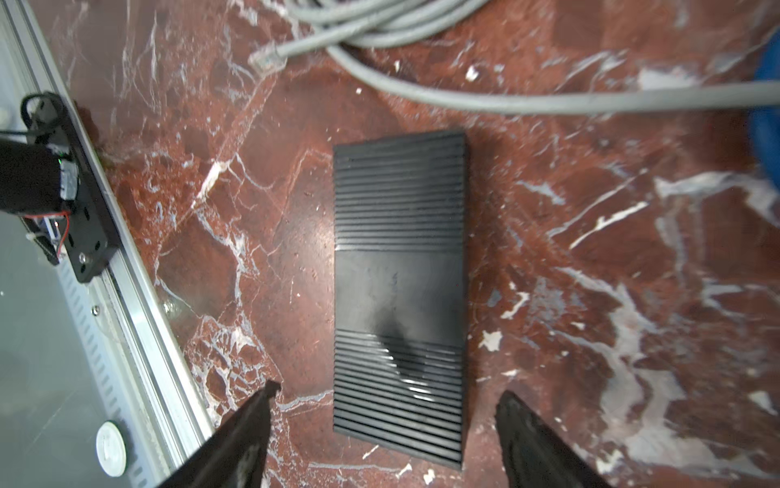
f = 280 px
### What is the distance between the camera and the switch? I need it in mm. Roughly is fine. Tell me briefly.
129 mm from the camera.

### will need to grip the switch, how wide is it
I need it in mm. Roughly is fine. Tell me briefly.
65 mm

